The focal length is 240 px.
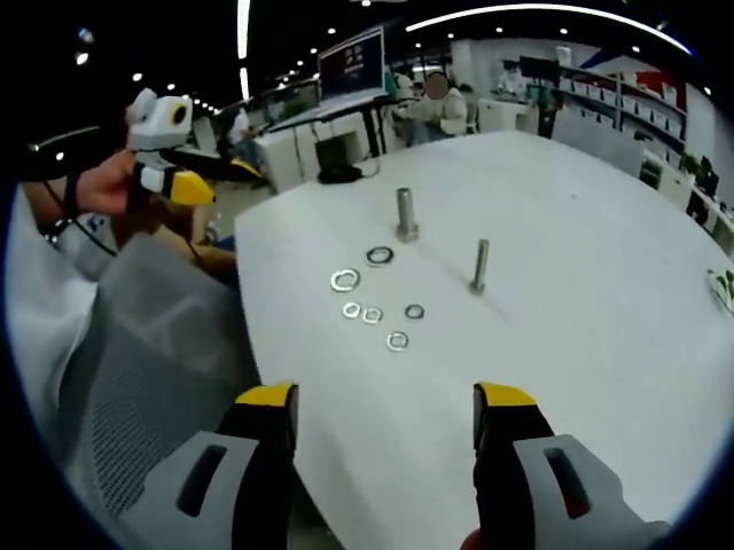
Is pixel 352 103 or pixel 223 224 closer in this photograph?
pixel 352 103

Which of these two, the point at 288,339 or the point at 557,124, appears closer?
the point at 288,339

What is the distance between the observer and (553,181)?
40.8 centimetres

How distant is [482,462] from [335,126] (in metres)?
2.23

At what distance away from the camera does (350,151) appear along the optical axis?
7.390 ft

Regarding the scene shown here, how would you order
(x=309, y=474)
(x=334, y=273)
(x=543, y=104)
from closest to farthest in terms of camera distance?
(x=309, y=474), (x=334, y=273), (x=543, y=104)

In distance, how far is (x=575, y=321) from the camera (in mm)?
183

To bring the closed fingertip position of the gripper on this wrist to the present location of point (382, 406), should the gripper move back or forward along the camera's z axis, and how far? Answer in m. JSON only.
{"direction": "forward", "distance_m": 0.046}

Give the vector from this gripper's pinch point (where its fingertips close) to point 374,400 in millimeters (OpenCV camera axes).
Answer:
(-5, 33, 50)

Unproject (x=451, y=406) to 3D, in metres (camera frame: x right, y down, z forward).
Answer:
(0.057, 0.096, 0.161)

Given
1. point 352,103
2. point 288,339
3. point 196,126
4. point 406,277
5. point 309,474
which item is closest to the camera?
point 309,474

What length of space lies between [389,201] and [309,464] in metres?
0.40

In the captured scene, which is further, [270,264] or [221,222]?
[221,222]

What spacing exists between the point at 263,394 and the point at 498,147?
2.716 ft

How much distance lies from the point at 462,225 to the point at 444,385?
0.761 ft

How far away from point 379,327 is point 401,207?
0.491ft

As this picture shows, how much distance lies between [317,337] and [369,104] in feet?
2.14

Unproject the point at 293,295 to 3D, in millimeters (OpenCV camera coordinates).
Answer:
(-98, 18, 279)

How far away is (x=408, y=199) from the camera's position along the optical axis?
0.28 m

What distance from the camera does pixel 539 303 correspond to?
20.9 cm

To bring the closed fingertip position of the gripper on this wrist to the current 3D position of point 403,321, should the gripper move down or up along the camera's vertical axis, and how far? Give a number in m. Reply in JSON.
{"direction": "up", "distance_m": 0.022}

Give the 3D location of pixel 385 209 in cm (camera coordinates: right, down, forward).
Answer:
(1.7, -11.7, 39.2)

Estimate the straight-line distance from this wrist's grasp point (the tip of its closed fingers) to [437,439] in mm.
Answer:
70

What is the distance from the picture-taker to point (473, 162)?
20.53 inches

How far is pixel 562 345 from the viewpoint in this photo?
0.560 ft

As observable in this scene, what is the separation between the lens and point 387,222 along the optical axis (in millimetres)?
360

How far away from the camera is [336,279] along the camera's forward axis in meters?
0.29
